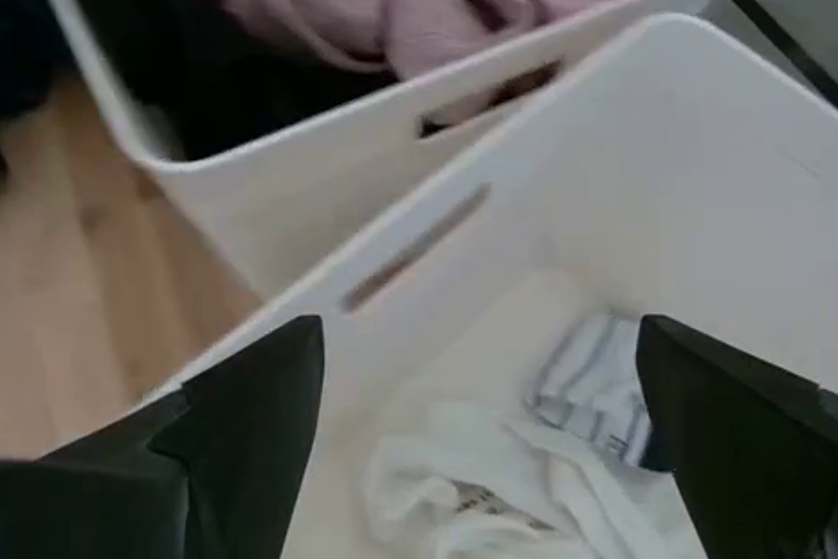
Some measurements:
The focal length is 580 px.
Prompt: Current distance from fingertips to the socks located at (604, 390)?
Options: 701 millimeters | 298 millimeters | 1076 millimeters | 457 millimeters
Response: 298 millimeters

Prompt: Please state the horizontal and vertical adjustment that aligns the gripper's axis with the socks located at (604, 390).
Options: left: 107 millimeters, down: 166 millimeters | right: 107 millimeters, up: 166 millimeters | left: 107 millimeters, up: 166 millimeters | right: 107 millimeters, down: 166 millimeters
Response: right: 107 millimeters, down: 166 millimeters

